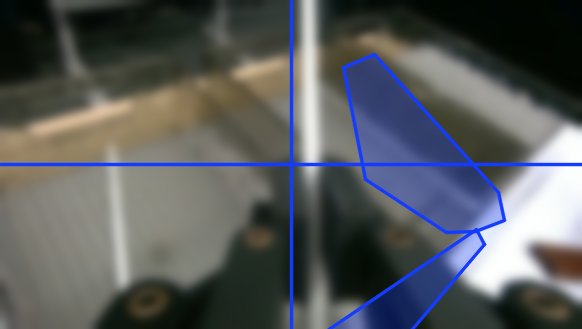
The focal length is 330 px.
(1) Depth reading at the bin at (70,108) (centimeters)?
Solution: 26.1 centimeters
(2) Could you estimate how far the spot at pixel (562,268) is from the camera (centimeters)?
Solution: 29.6 centimeters
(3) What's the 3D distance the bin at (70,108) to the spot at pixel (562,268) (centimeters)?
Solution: 44.0 centimeters
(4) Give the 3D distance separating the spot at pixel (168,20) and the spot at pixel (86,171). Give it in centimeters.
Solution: 186.9 centimeters
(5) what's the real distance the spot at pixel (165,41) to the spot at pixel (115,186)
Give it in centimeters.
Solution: 167.0 centimeters
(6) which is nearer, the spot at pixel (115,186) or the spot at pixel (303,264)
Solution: the spot at pixel (303,264)
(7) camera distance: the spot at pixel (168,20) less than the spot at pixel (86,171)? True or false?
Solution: false
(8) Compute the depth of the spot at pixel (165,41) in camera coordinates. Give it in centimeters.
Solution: 170.7 centimeters
